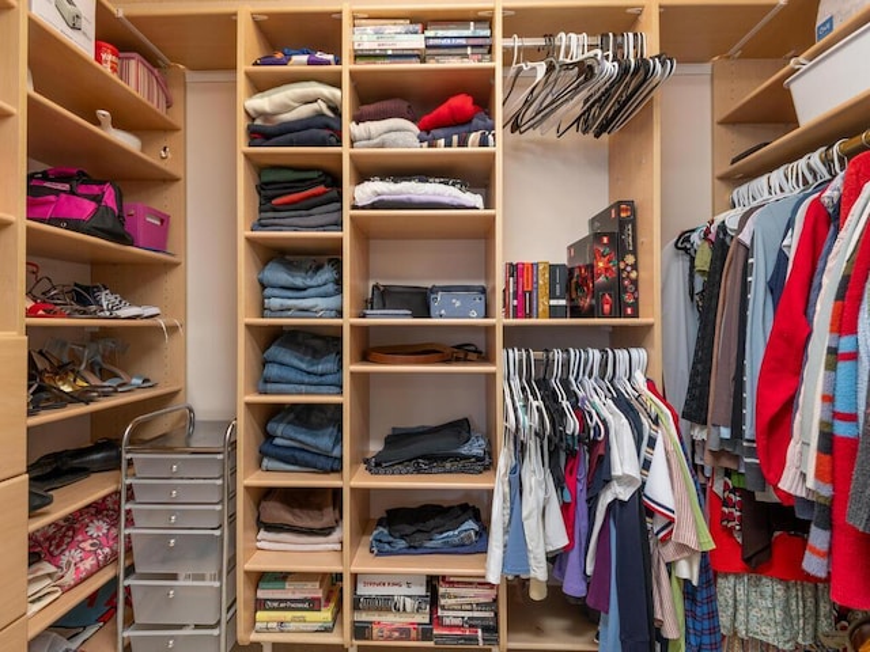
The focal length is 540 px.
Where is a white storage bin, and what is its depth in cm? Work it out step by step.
Location: (178, 598)
Opposite edges: (133, 598), (233, 596)
Span in pixels = sqrt((233 - 133)^2 + (598 - 596)^2) = 100 px
Actual span ≈ 26.6 cm
Depth = focal length * actual span / span in pixels = 540 * 26.6 / 100 = 143.6 cm
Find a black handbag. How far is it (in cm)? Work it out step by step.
Location: (400, 298)
Opposite edges: (371, 295), (428, 302)
Span in pixels = sqrt((428 - 371)^2 + (302 - 295)^2) = 57 px
Actual span ≈ 17.3 cm
Depth = focal length * actual span / span in pixels = 540 * 17.3 / 57 = 163.9 cm
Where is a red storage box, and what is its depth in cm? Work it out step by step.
Location: (144, 79)
Opposite edges: (120, 55), (169, 106)
Span in pixels = sqrt((169 - 120)^2 + (106 - 55)^2) = 71 px
Actual span ≈ 21.3 cm
Depth = focal length * actual span / span in pixels = 540 * 21.3 / 71 = 162.0 cm
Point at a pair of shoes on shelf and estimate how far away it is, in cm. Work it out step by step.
Location: (112, 303)
Opposite edges: (75, 290), (157, 315)
Span in pixels = sqrt((157 - 75)^2 + (315 - 290)^2) = 86 px
Actual span ≈ 24.5 cm
Depth = focal length * actual span / span in pixels = 540 * 24.5 / 86 = 153.8 cm
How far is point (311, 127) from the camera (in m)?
1.46
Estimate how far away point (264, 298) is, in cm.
152.0
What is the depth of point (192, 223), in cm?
179.9
